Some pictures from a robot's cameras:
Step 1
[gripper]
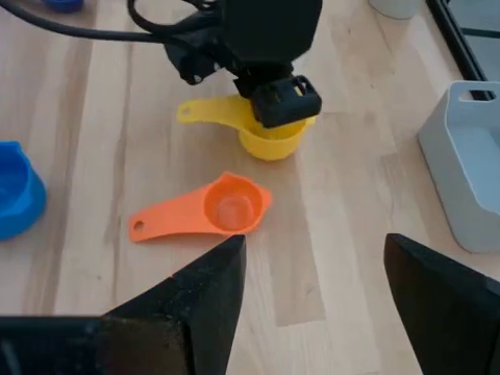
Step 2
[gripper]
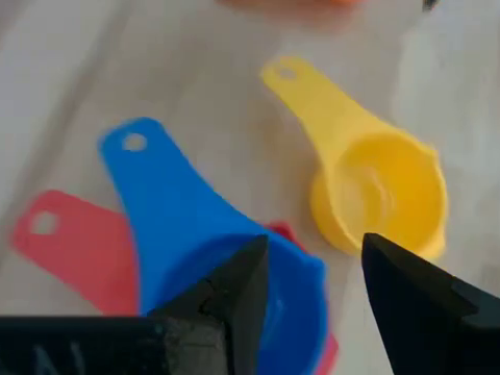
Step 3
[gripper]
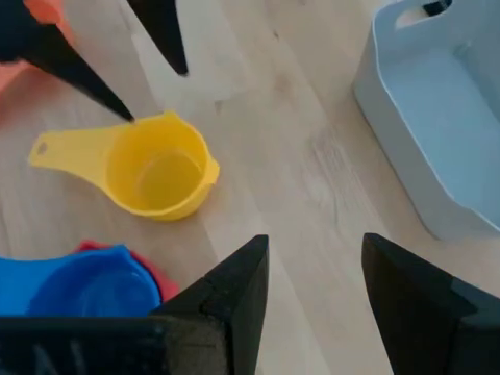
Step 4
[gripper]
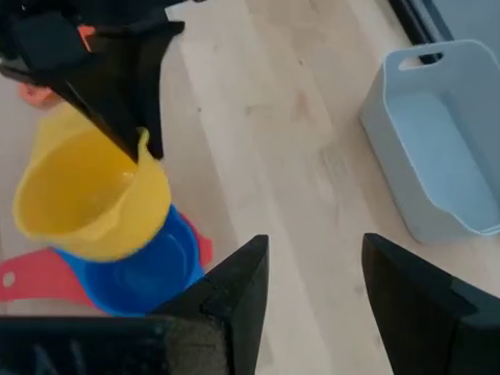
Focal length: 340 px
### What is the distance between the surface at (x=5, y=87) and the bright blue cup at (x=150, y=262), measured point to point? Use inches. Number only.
8.8

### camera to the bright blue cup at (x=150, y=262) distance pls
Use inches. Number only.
11.4

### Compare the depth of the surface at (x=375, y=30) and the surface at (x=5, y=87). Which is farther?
surface at (x=375, y=30)

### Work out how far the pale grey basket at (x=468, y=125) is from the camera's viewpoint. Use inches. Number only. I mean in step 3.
12.1

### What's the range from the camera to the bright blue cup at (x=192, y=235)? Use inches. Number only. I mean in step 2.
5.5

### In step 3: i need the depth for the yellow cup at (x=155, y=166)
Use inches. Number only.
11.6

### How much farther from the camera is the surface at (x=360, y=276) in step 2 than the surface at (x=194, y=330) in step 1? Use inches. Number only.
6.1

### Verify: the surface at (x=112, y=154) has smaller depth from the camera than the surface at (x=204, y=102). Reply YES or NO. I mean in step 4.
YES

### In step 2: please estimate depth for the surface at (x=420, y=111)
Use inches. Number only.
9.8

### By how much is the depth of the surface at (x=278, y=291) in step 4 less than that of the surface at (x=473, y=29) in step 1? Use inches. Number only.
69.7

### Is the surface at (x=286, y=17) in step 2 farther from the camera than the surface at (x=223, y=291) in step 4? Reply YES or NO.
YES

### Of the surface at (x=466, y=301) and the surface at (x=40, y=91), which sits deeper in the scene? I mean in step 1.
surface at (x=40, y=91)

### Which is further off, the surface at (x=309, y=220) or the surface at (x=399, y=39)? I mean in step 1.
surface at (x=399, y=39)

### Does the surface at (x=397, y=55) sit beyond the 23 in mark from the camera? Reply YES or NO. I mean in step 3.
NO

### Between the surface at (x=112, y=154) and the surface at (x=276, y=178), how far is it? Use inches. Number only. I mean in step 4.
6.7

